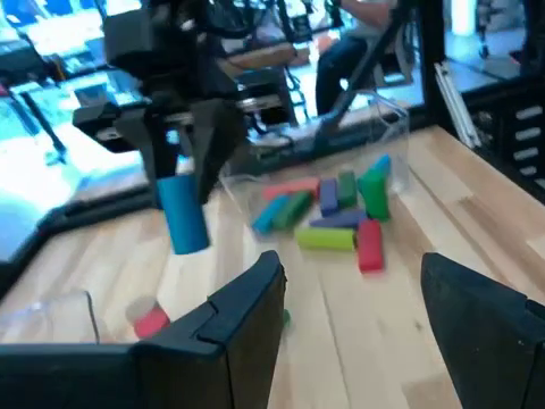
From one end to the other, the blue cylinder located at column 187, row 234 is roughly 60 millimetres.
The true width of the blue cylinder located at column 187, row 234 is 28 millimetres.
